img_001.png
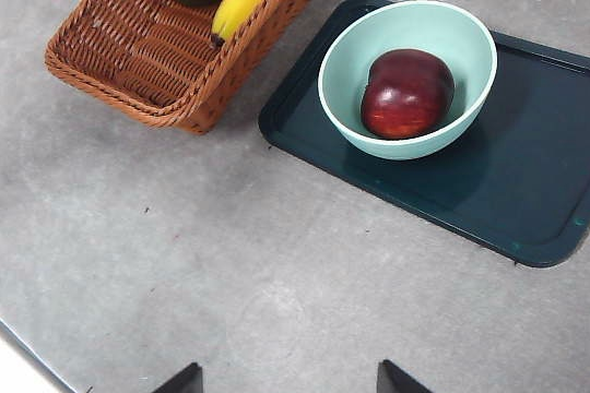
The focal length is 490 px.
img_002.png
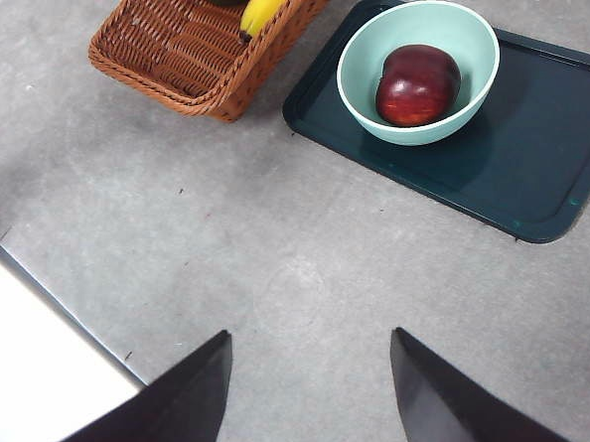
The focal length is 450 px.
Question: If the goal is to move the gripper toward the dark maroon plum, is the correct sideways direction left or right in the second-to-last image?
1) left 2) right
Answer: 2) right

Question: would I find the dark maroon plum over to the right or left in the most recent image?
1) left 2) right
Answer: 2) right

